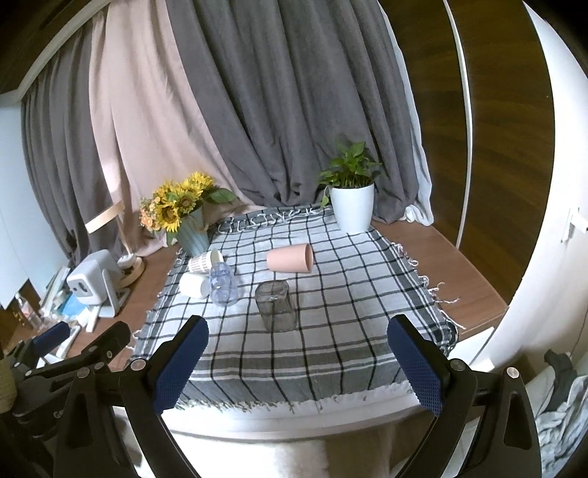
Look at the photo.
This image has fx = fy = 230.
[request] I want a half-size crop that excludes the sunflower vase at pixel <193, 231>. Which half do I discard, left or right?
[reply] left
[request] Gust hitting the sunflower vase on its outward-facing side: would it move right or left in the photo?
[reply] right
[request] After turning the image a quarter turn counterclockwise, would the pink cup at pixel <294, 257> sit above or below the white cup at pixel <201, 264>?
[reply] above
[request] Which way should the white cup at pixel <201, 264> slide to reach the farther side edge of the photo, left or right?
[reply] right
